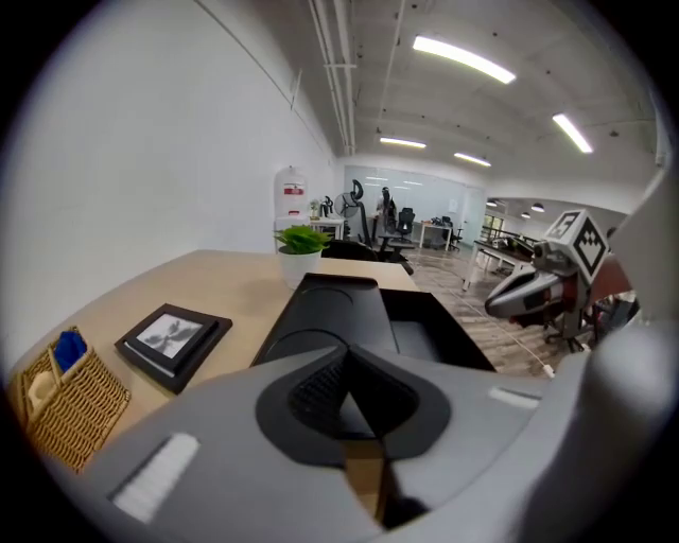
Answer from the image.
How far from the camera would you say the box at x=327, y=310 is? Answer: 0.21m
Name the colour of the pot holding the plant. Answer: White
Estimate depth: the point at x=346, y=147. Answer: 3.80m
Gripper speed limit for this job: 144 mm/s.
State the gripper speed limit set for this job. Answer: 144 mm/s
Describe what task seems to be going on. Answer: A gripper seems to be handling items on a table around a black box.
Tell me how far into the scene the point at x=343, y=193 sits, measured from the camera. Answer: 4.48m
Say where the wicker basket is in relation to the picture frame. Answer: The wicker basket is next to the picture frame, to its left on the table.
